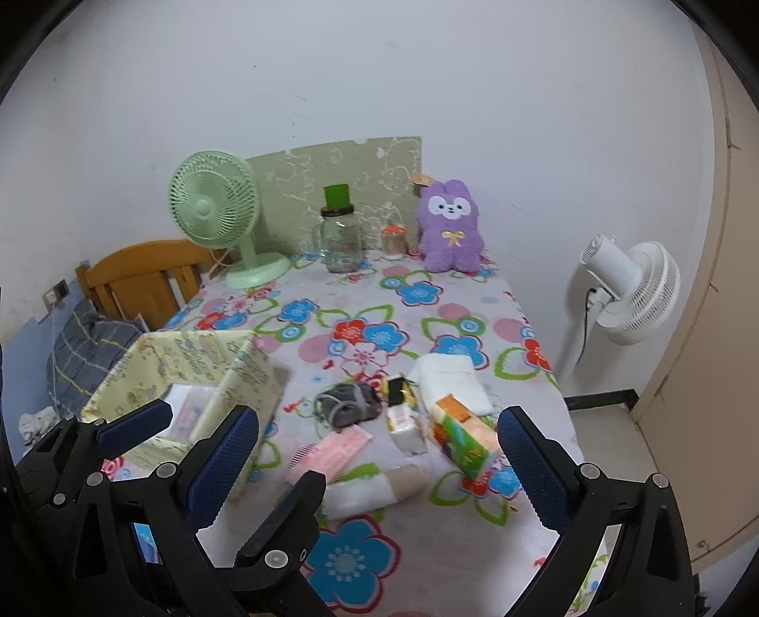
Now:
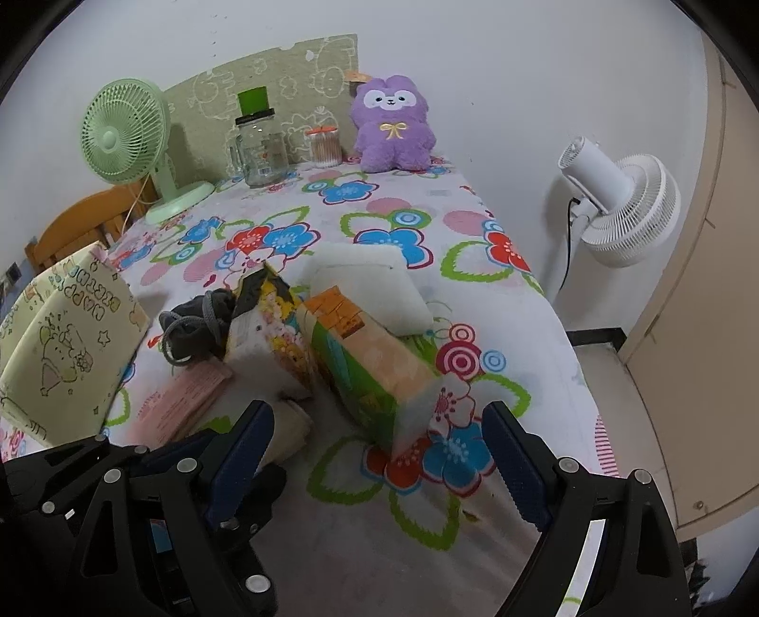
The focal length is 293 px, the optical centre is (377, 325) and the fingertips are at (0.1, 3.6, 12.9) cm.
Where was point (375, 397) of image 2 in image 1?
[478, 450]
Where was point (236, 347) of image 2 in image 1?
[399, 425]
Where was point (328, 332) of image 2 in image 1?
[453, 419]
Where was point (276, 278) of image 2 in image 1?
[407, 382]
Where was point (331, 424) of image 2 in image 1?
[440, 465]
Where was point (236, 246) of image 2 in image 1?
[341, 336]
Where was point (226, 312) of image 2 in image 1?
[371, 399]
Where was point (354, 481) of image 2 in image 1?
[455, 494]
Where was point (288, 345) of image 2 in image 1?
[419, 424]
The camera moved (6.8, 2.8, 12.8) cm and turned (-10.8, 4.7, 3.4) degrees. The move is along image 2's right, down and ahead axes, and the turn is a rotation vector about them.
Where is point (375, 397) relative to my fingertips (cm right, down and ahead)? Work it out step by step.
Match in image 1: (478, 450)
Lens distortion: too large to triangulate
Estimated depth: about 10.3 cm
Right of the camera = (x - centre x) * depth / focal length = (375 - 377) * 10.3 / 293 = -0.1 cm
Down from the camera = (y - centre y) * depth / focal length = (397 - 325) * 10.3 / 293 = 2.5 cm
From the fingertips = (right, down, depth) - fingertips = (-0.1, 2.5, 10.3) - (0.1, 3.6, 12.9) = (-0.2, -1.1, -2.6) cm
Between the fingers? maybe
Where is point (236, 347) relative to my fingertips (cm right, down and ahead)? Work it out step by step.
Match in image 1: (399, 425)
Lens distortion: too large to triangulate
Estimated depth: about 12.5 cm
Right of the camera: about -6.6 cm
Down from the camera: about 1.0 cm
From the fingertips = (right, down, depth) - fingertips = (-6.6, 1.0, 12.5) - (0.1, 3.6, 12.9) = (-6.7, -2.6, -0.4) cm
Between the fingers? no
